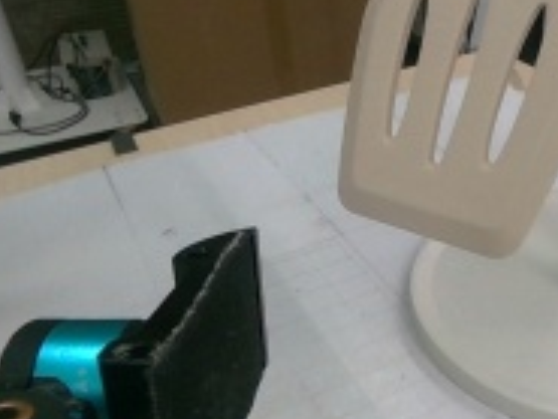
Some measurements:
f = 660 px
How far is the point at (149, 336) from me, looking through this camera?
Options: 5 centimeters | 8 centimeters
8 centimeters

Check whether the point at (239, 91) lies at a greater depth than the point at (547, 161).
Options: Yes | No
Yes

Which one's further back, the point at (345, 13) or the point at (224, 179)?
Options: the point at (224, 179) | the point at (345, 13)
the point at (345, 13)

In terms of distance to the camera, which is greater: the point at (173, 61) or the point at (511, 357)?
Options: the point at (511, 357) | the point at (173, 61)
the point at (173, 61)

